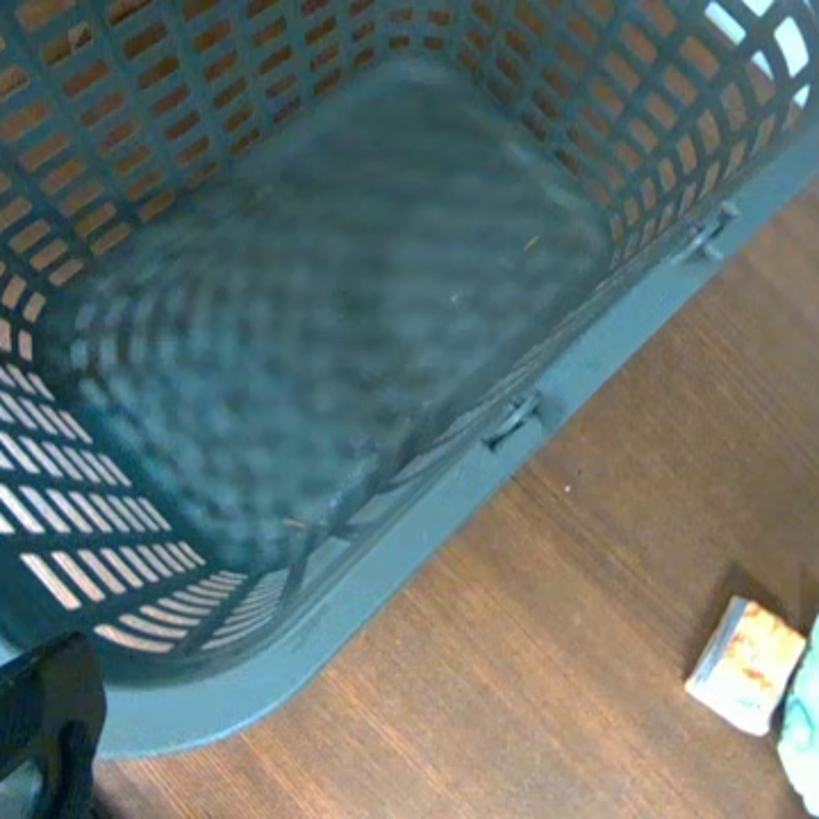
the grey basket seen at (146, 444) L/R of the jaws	Left.
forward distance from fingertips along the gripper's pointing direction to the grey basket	334 mm.
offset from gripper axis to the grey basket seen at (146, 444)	203 mm left and 150 mm down.
